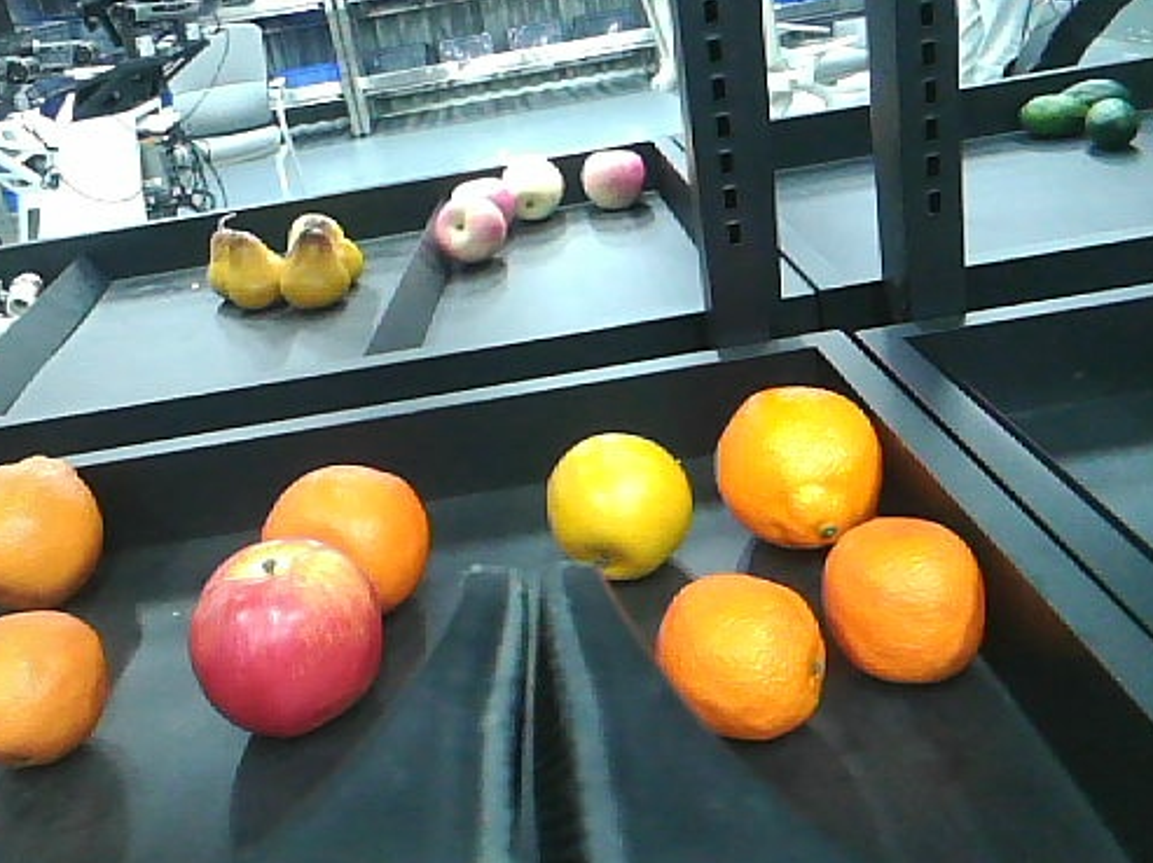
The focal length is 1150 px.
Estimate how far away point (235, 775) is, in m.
0.574
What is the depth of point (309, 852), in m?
0.069
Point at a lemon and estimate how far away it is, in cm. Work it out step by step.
Position in the image: (618, 499)
Edge pixels: (619, 433), (619, 578)
Size in pixels = 578 - 433 = 145 px
True size ≈ 8.3 cm
Depth = focal length × true size / size in pixels = 1150 × 8.3 / 145 = 65.8 cm
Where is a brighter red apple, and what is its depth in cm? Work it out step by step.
Position in the image: (286, 623)
Edge pixels: (286, 539), (286, 735)
Size in pixels = 735 - 539 = 196 px
True size ≈ 9.7 cm
Depth = focal length × true size / size in pixels = 1150 × 9.7 / 196 = 56.9 cm
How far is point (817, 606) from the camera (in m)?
0.619
